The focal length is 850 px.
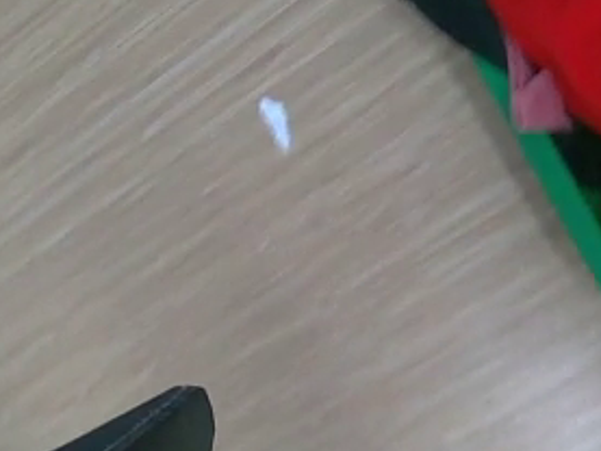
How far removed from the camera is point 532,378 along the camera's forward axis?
0.385 meters

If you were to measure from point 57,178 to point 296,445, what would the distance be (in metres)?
0.194

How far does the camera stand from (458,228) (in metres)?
0.402

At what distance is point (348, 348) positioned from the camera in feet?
1.375

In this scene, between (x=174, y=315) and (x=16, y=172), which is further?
(x=16, y=172)

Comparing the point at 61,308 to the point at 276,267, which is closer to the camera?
the point at 276,267

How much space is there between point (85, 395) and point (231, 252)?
115 millimetres

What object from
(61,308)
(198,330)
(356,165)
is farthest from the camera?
(61,308)

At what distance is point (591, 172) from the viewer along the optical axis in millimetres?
334

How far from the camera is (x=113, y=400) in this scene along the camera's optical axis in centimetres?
46.6

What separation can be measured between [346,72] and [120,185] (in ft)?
0.445

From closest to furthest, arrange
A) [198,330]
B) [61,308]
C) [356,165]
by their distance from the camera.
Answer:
[356,165] < [198,330] < [61,308]

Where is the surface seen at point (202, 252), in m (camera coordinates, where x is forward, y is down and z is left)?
(0.451, 0.015, 0.049)

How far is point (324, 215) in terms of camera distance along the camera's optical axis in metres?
0.427

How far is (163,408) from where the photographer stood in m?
0.133

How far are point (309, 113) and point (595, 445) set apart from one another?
213mm

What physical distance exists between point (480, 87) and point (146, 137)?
17.7 centimetres

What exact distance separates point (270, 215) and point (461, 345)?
0.383 feet

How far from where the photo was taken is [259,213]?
441 mm

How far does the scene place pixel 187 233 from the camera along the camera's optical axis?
455 millimetres

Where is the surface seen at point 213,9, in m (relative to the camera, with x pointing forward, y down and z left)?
(0.456, -0.109, 0.042)

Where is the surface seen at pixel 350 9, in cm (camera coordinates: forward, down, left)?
(42.9, -10.5, -2.6)

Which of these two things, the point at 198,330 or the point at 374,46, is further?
the point at 198,330
